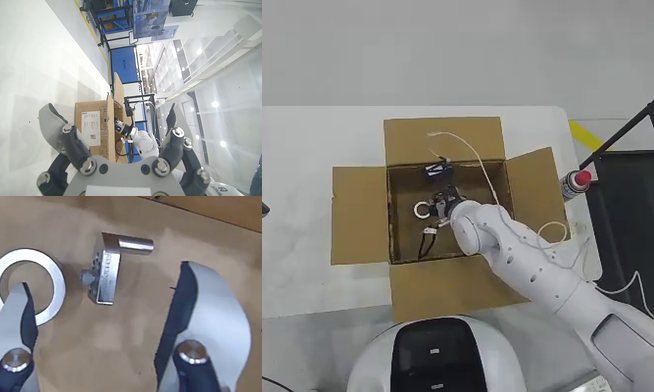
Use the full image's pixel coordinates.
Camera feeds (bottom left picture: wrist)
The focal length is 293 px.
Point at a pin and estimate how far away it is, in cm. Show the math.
Position in the image: (109, 262)
Opposite edges: (88, 294), (130, 236)
Apparent size = sqrt((130 - 88)^2 + (294 - 236)^2) = 72 px
Real size: about 4.4 cm
Distance from the camera = focal length * real size / apparent size = 293 * 4.4 / 72 = 17.9 cm
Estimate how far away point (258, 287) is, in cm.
18.7
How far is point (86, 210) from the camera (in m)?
0.188
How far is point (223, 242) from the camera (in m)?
0.185
